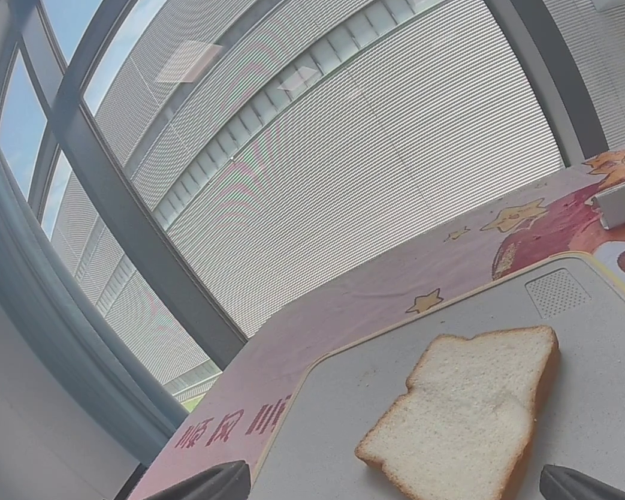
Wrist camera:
Prompt: I want to know how far the spot at pixel x=518, y=460 is from the camera.
Options: 3.3 centimetres | 6.6 centimetres
Response: 6.6 centimetres

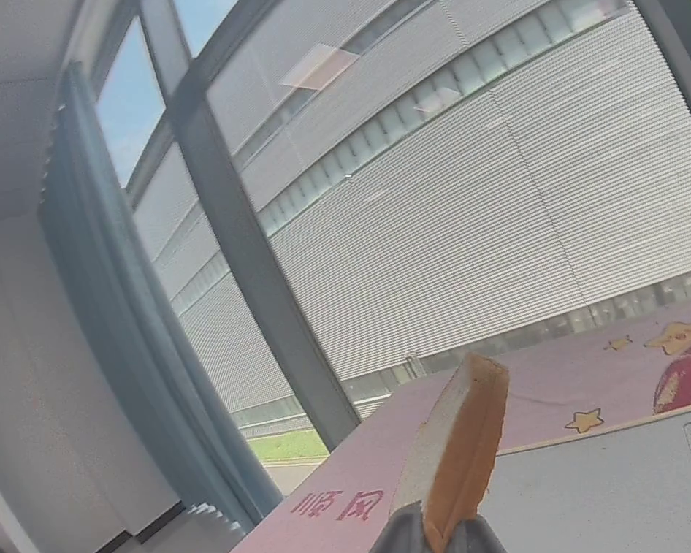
Prompt: I want to know how far the spot at pixel x=650, y=543 is from the camera.
Options: 11.9 centimetres | 24.6 centimetres
Response: 11.9 centimetres

